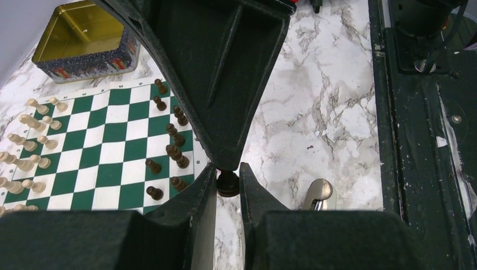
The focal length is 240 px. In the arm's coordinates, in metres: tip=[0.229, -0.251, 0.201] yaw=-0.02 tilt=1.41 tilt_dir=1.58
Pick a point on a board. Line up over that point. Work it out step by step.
Board: pixel (111, 135)
Going straight down, the gripper lands at: (228, 168)
Offset right in the image ≈ -0.232 m
Offset up in the image ≈ 0.147 m
Image right, in the arm's axes = (cos(yaw), sin(yaw)) = (cos(-0.02), sin(-0.02)) = (1.000, -0.020)
Image up, in the arm's axes = (-sin(yaw), cos(yaw)) = (0.020, 1.000)
Move = offset right · image right + offset up · image up = -0.232 · (1.000, -0.020) + 0.147 · (0.020, 1.000) = (-0.229, 0.152) m
New position = tip + move = (0.229, -0.251) + (-0.229, 0.152) = (0.000, -0.099) m
Distance to move = √((-0.229)² + 0.152²) = 0.275 m
Lined up already (within 0.02 m)? 0.275 ≥ 0.02, so no
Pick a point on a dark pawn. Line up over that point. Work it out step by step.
Dark pawn: pixel (171, 127)
Going straight down, the gripper lands at: (228, 168)
Offset right in the image ≈ -0.112 m
Offset up in the image ≈ 0.127 m
Image right, in the arm's axes = (cos(yaw), sin(yaw)) = (cos(-0.02), sin(-0.02)) = (1.000, -0.020)
Image up, in the arm's axes = (-sin(yaw), cos(yaw)) = (0.020, 1.000)
Move = offset right · image right + offset up · image up = -0.112 · (1.000, -0.020) + 0.127 · (0.020, 1.000) = (-0.109, 0.129) m
New position = tip + move = (0.229, -0.251) + (-0.109, 0.129) = (0.120, -0.122) m
Distance to move = √((-0.109)² + 0.129²) = 0.169 m
Lined up already (within 0.02 m)? 0.169 ≥ 0.02, so no
